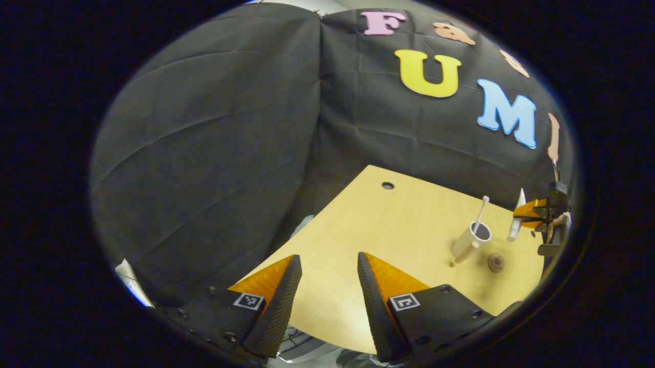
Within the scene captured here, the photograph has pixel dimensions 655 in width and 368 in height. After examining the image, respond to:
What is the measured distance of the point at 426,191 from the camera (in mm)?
659

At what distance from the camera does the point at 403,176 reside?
78.0 cm

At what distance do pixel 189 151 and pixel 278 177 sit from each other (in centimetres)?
49.9

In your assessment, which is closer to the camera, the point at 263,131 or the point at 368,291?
the point at 368,291

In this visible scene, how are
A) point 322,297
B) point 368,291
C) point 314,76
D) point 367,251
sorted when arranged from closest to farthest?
point 368,291 → point 322,297 → point 367,251 → point 314,76

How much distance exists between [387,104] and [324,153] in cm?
52.8

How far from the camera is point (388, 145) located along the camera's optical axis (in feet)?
2.64

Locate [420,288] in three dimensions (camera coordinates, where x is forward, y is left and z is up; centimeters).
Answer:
(7.3, -6.0, -7.3)

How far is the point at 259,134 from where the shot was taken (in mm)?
671

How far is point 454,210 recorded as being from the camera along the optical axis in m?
0.53

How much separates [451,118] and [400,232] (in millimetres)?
657

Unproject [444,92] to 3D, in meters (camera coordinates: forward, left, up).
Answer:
(0.510, -0.573, 0.527)

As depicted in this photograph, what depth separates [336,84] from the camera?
2.627ft

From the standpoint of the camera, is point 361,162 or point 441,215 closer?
point 441,215

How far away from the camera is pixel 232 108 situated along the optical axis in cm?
50.4

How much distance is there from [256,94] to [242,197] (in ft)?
1.77

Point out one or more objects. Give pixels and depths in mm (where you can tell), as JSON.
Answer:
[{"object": "white toothpaste tube", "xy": [516, 222]}, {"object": "white toothbrush", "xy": [477, 225]}, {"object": "small round brown coaster", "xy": [495, 262]}, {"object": "wooden desktop", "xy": [389, 225], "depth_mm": 479}]

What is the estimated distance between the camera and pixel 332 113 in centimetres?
89.7
